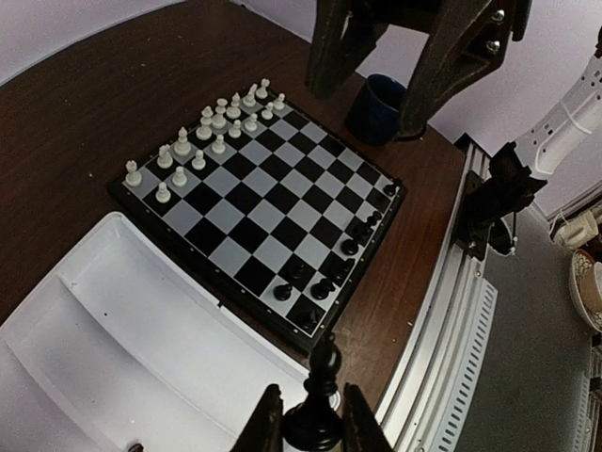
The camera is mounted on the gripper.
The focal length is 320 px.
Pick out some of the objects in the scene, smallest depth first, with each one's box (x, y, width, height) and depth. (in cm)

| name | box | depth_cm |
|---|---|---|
| white plastic tray | [0, 213, 307, 239] | 23.9 |
| white chess piece | [125, 160, 17, 27] | 29.8 |
| white chess piece | [155, 182, 16, 21] | 30.3 |
| white chess piece | [172, 166, 15, 21] | 31.6 |
| white chess piece | [157, 145, 16, 25] | 31.8 |
| white chess piece | [174, 127, 17, 29] | 33.2 |
| white chess piece | [192, 150, 14, 20] | 33.5 |
| chessboard | [107, 79, 299, 273] | 34.7 |
| white chess piece | [212, 134, 14, 20] | 35.3 |
| white chess piece | [226, 92, 15, 28] | 38.5 |
| white chess piece | [244, 113, 14, 19] | 38.6 |
| white chess piece | [243, 84, 15, 23] | 40.2 |
| white chess piece | [261, 102, 13, 19] | 40.7 |
| white chess piece | [255, 78, 15, 21] | 42.3 |
| white chess piece | [274, 93, 11, 18] | 42.4 |
| dark blue mug | [345, 74, 80, 72] | 43.8 |

